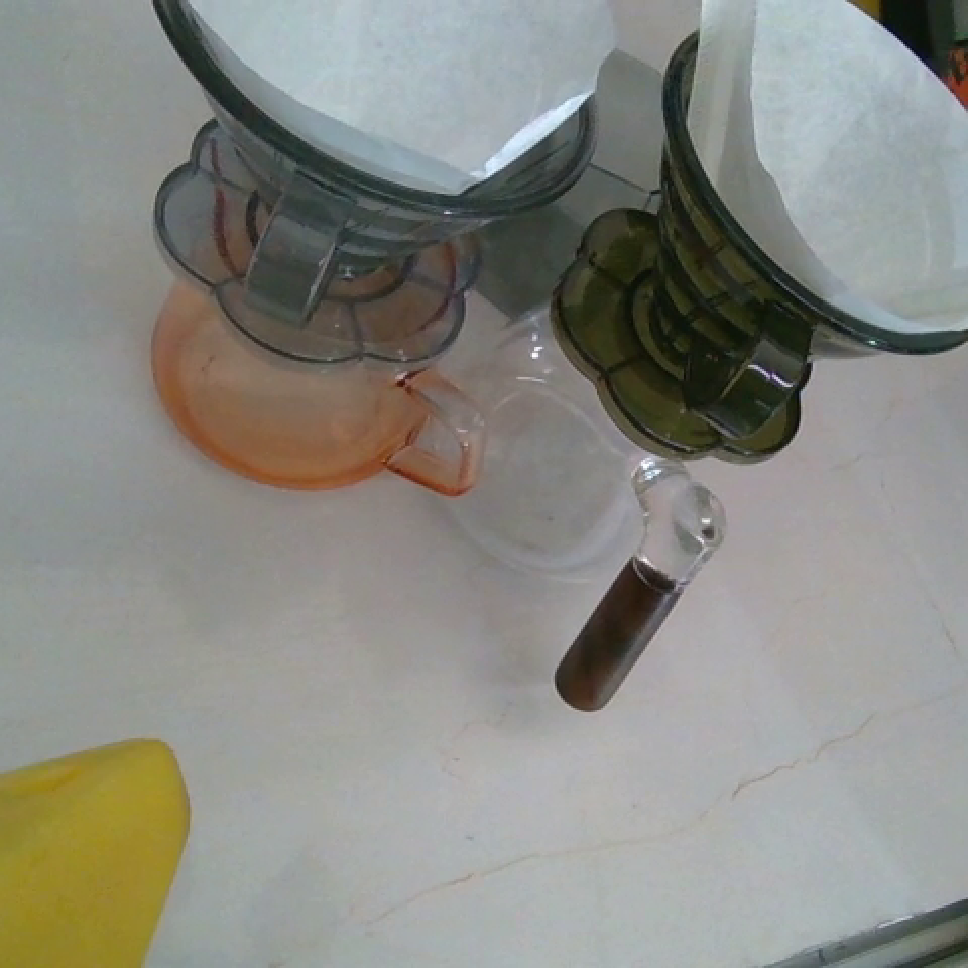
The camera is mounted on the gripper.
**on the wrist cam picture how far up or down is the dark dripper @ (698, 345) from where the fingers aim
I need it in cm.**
up: 1.1

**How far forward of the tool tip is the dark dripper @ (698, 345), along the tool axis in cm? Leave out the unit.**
14.6

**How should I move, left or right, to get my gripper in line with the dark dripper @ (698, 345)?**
right

